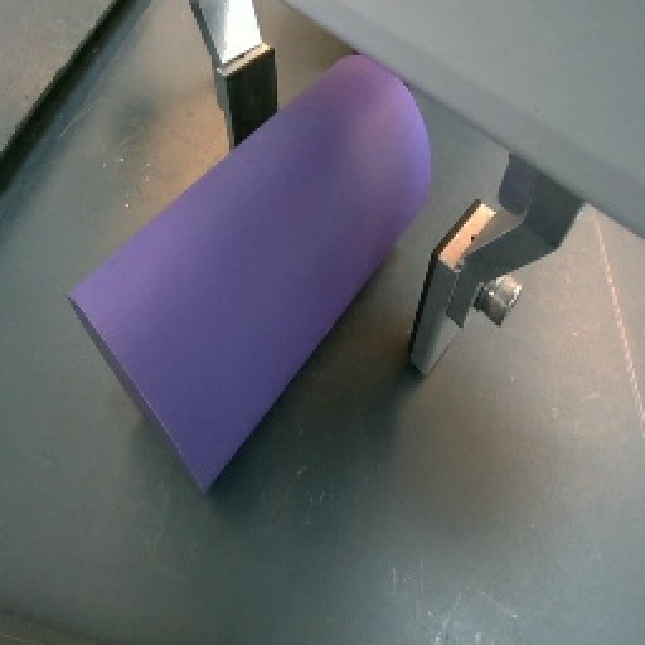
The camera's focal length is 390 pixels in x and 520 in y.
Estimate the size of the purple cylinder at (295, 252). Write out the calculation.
True span ≈ 12.0 cm
Opposite edges: (134, 394), (427, 137)
Span in pixels = √((427 − 134)² + (394 − 137)²) = 390 px
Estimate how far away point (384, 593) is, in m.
0.102
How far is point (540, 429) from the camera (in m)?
0.123
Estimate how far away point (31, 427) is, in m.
0.120
